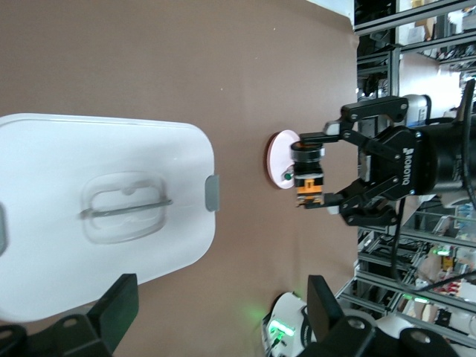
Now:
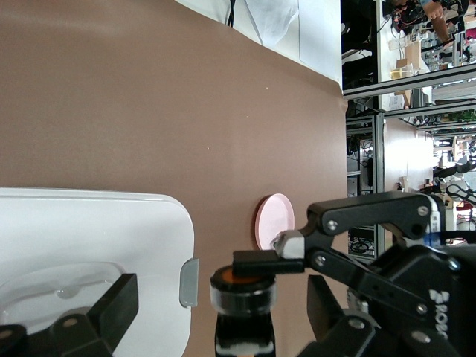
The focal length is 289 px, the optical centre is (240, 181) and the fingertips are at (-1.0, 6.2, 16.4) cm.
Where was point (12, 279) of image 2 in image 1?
[93, 179]
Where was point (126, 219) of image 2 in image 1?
[159, 141]
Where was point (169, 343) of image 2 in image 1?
[200, 236]
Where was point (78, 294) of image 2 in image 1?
[135, 192]
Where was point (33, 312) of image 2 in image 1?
[109, 202]
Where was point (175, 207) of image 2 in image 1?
[197, 133]
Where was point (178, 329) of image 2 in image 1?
[206, 227]
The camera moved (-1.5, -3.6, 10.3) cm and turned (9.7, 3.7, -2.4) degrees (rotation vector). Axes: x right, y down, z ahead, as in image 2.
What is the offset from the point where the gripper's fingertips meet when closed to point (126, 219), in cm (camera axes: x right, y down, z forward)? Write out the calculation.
In image 1: (159, 141)
Lens distortion: small
With the camera's turn undone = (159, 141) rotated by (-9.7, -3.7, 2.4) degrees = (140, 186)
Disparity in y = 186 - 219 = -33 px
Pixels from centre = 186 - 181 = 5 px
Depth = (focal length · move down - pixels from centre · move ahead) / disparity = (289 · (-3.6) - 5 · 10.3) / (-33) = (-1040.4 - 51.5) / (-33) = -1091.9 / (-33) = 33.1 cm
Right of the camera = (x - centre x) · depth / focal length = (126 - 240) · 33.1 / 289 = -13.1 cm
Down from the camera = (y - centre y) · depth / focal length = (219 - 181) · 33.1 / 289 = 4.4 cm
From the fingertips = (right, down, depth) - fingertips = (-13.1, 4.4, 33.1) - (-1.0, 6.2, 16.4) = (-12.1, -1.8, 16.7) cm
Is that point where the fingertips would close? no
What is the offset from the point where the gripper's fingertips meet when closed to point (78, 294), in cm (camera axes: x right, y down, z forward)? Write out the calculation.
In image 1: (135, 192)
Lens distortion: small
With the camera's turn undone = (135, 192) rotated by (-9.7, -3.7, 2.4) degrees = (109, 238)
Disparity in y = 238 - 294 = -56 px
Pixels from centre = 238 - 181 = 57 px
Depth = (focal length · move down - pixels from centre · move ahead) / disparity = (289 · (-3.6) - 57 · 10.3) / (-56) = (-1040.4 - 587.1) / (-56) = -1627.5 / (-56) = 29.1 cm
Right of the camera ≈ -16.5 cm
Down from the camera ≈ 11.5 cm
From the fingertips = (right, down, depth) - fingertips = (-16.5, 11.5, 29.1) - (-1.0, 6.2, 16.4) = (-15.5, 5.3, 12.7) cm
Is that point where the fingertips would close? no
